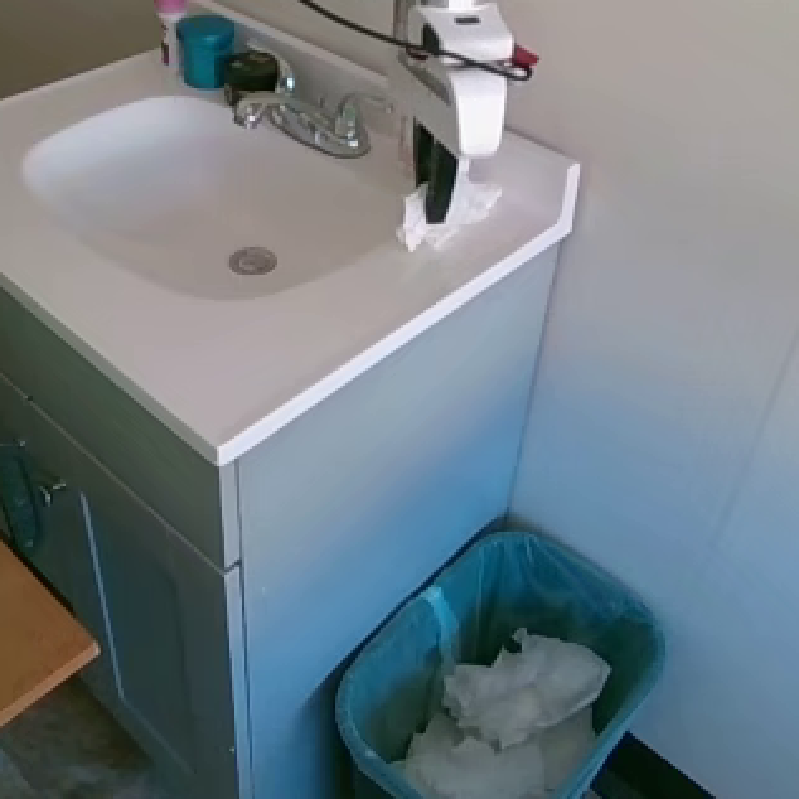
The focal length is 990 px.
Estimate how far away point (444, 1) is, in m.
0.822
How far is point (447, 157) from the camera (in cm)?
89.7
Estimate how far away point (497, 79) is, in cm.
81.2
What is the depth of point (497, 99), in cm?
81.5
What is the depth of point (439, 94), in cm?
85.2
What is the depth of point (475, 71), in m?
0.809
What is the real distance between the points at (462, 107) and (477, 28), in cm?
6.6
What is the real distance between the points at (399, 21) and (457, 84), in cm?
9.2
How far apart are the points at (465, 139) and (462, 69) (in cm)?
5.7
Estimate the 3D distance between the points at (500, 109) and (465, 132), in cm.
3.5
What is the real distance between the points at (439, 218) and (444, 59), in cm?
18.5
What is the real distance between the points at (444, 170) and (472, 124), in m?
0.095
